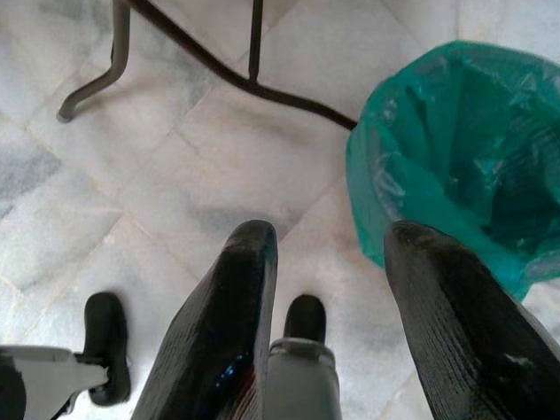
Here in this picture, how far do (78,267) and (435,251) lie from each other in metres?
0.754

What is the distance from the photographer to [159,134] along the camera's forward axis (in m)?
0.731

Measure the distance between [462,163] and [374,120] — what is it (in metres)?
0.220

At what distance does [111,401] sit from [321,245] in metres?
0.444

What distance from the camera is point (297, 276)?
0.657 metres

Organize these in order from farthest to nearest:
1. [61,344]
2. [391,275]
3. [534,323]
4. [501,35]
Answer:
[501,35]
[61,344]
[391,275]
[534,323]

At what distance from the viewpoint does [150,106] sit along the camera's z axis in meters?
0.746

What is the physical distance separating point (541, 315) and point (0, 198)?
1.054 metres

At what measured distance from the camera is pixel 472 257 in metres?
0.070

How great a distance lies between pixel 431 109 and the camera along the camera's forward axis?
42.9 cm

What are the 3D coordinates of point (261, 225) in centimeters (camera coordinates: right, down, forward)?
(-0.4, 0.4, 8.8)

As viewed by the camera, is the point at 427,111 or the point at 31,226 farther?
the point at 31,226

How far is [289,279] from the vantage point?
2.157 ft

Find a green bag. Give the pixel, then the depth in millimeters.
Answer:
(464,148), 517 millimeters

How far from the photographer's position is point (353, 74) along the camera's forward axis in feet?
2.389

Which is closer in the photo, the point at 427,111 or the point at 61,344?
the point at 427,111

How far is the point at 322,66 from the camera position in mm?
735

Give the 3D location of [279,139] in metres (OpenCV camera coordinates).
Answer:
(-0.001, -0.140, 0.709)
